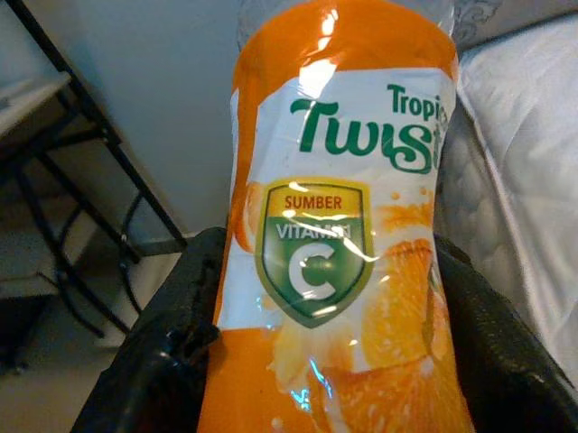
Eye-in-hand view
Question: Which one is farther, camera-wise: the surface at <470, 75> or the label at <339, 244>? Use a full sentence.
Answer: Seen from the camera, of the surface at <470, 75> and the label at <339, 244> the further one is the surface at <470, 75>.

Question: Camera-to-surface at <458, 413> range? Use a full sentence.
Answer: The surface at <458, 413> lies at roughly 61 millimetres from the camera.

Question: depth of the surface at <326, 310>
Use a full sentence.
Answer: From the viewpoint of this photo, the surface at <326, 310> is 61 millimetres away.

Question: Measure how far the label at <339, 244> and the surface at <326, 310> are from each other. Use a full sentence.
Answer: Taking depth into account, the label at <339, 244> and the surface at <326, 310> are 11 millimetres apart.

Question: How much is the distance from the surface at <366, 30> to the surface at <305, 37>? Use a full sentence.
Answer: The surface at <366, 30> and the surface at <305, 37> are 12 millimetres apart.

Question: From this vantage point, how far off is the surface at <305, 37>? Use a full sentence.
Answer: The surface at <305, 37> has a depth from the camera of 70 millimetres.

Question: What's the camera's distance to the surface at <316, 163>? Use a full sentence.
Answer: The camera depth at the surface at <316, 163> is 66 millimetres.

